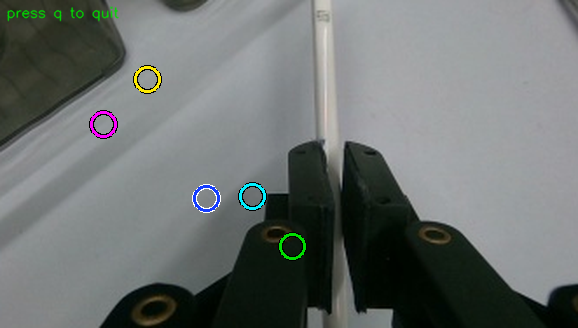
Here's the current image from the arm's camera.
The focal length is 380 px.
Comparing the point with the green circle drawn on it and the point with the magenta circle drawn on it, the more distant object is the point with the magenta circle drawn on it.
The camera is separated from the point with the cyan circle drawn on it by 0.13 meters.
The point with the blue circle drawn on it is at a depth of 0.13 meters.
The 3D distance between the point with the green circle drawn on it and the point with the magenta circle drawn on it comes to 0.10 meters.
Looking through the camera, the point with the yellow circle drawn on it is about 0.15 meters away.
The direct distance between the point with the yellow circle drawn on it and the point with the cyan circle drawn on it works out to 0.06 meters.
